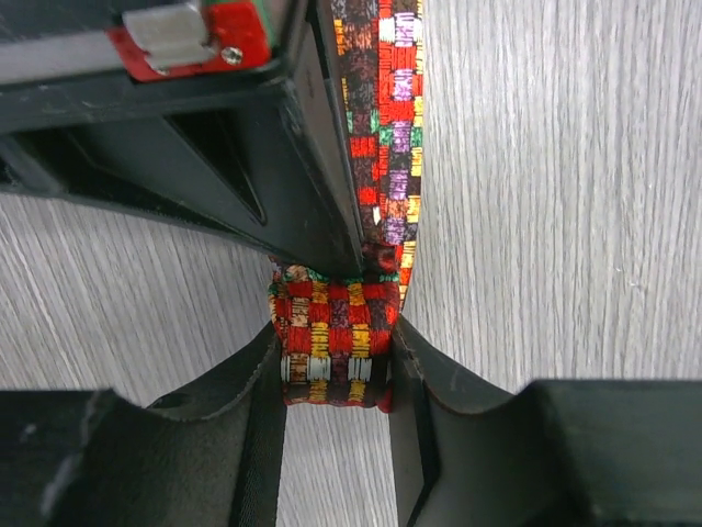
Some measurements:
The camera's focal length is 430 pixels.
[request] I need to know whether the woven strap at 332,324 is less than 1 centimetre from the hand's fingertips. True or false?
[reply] False.
